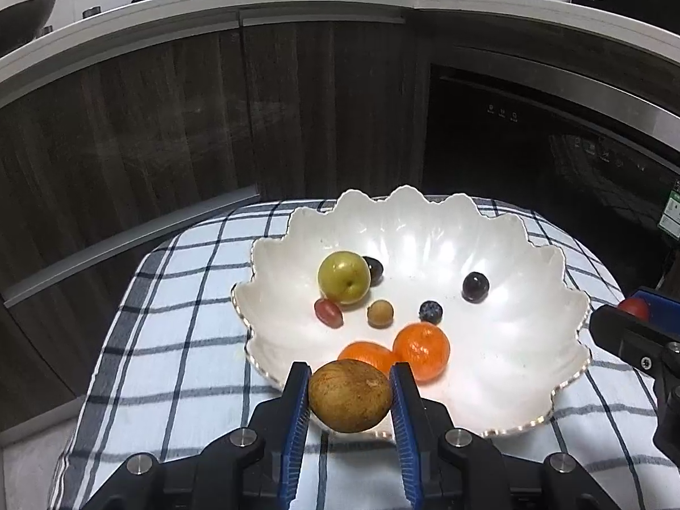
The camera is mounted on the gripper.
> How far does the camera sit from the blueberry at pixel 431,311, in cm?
Its depth is about 30.3 centimetres.
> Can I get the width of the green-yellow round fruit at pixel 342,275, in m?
Somewhere near 0.046 metres.
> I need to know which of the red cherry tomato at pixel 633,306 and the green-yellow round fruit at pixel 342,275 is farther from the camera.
Probably the green-yellow round fruit.
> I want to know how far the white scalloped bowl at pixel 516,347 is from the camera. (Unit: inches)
Close to 10.9 inches.
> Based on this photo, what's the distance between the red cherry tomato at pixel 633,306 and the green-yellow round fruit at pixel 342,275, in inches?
Roughly 9.0 inches in a straight line.
